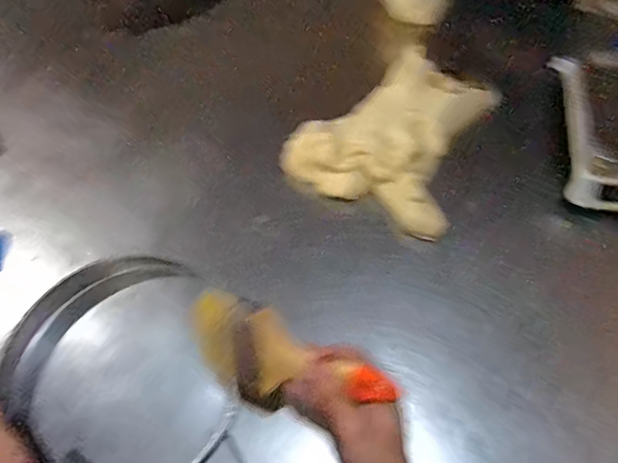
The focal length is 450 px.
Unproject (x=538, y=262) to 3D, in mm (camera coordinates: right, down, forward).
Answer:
(324, 44, 624)

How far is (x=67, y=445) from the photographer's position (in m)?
0.58

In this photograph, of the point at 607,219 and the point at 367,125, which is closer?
the point at 607,219

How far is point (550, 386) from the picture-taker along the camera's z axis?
0.55m

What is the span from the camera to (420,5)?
90.5 cm

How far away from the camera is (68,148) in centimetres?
78.1

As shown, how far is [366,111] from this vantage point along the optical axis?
0.75 m

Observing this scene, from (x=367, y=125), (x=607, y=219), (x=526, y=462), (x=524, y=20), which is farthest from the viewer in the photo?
(x=524, y=20)

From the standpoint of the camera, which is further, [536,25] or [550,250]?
[536,25]

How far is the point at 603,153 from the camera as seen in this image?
2.208 ft

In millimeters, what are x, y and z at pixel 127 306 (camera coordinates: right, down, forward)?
(-261, 109, 662)

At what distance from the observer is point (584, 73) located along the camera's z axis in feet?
2.43

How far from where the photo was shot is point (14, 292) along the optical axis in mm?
710

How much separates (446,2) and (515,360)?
27.41 inches

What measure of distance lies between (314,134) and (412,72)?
0.20 m

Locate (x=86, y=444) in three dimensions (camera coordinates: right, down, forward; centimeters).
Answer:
(-28.0, 26.8, 58.0)

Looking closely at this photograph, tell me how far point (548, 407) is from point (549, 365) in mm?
50

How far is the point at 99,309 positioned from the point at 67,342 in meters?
0.06

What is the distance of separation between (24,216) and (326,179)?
49.3cm

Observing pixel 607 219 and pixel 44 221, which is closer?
pixel 607 219

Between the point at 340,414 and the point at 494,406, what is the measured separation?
289mm

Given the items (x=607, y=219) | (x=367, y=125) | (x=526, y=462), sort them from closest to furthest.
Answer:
(x=526, y=462) → (x=607, y=219) → (x=367, y=125)

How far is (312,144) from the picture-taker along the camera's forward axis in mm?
731
